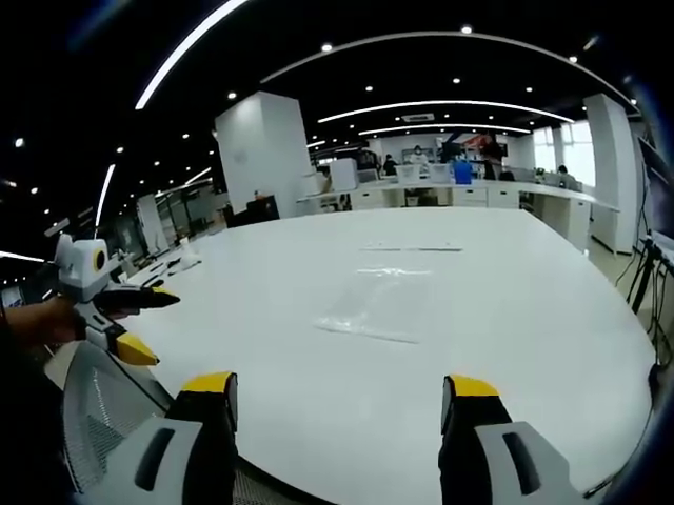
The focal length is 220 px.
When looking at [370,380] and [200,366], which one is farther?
[200,366]

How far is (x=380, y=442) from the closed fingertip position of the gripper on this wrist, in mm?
126

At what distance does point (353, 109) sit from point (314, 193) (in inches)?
118.43

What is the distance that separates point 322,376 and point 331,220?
3.158ft

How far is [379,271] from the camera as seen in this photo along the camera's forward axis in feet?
1.671

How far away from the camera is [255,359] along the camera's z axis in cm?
30.7

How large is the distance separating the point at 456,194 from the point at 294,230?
1.830 meters

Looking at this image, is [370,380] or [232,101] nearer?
[370,380]

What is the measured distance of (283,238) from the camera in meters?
0.972

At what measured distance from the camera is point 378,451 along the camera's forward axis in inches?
6.17

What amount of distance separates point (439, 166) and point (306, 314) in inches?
96.68

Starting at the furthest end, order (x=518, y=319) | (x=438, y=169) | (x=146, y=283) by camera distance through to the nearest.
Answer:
(x=438, y=169), (x=146, y=283), (x=518, y=319)

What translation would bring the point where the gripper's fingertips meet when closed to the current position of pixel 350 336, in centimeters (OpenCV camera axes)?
(0.7, 4.8, 20.0)

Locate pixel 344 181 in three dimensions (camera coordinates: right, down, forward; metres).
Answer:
(0.080, -1.008, 2.439)

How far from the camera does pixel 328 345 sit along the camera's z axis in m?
0.316

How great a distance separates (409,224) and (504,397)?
745 millimetres

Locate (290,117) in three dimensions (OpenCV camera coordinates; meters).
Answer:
(-0.694, -2.195, 2.630)

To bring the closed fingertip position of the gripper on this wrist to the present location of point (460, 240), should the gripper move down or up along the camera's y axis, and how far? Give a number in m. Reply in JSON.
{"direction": "up", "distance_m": 0.141}

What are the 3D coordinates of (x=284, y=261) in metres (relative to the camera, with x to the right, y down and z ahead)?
(-0.167, -0.022, 0.688)

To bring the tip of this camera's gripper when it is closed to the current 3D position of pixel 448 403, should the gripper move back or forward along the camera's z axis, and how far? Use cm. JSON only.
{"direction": "back", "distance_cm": 4.9}

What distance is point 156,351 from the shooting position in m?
0.332

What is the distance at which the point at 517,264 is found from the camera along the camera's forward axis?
0.406 metres

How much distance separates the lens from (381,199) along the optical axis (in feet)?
7.643

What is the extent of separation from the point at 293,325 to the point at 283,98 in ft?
11.069

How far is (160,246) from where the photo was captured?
418.0 centimetres

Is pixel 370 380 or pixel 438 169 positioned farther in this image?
pixel 438 169

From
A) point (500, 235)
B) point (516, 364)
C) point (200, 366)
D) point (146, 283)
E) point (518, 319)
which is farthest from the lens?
point (146, 283)
